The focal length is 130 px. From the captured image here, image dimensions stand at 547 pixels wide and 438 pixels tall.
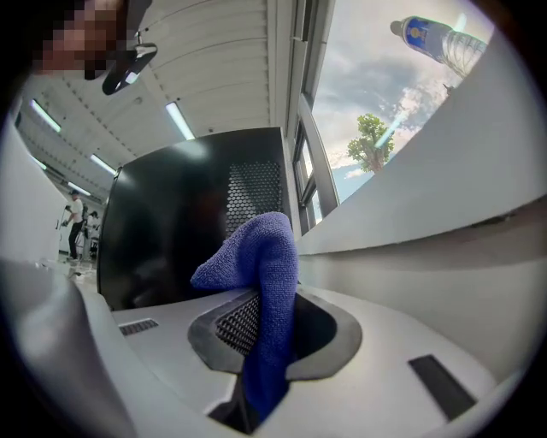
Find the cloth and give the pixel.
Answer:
(261, 275)

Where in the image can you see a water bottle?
(444,38)

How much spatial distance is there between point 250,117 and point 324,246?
2953 millimetres

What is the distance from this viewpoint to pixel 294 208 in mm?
1981

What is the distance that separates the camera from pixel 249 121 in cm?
232.3

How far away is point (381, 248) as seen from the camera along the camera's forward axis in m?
0.17

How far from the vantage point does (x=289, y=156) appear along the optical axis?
7.636ft

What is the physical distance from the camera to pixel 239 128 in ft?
8.04

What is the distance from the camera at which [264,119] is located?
7.581 feet

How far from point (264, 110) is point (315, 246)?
2.84m

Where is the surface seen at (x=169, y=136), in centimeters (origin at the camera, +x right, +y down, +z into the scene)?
(-250.6, -194.2, 217.9)

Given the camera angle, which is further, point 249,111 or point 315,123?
point 249,111

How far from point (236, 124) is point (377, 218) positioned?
3150mm

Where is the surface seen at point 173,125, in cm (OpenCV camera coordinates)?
(-223.5, -202.9, 194.9)

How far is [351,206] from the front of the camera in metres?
0.21

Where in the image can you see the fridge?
[188,230]

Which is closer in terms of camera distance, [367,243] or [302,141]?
[367,243]

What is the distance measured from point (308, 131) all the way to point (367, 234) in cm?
140.4

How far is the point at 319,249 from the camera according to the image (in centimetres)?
42.9
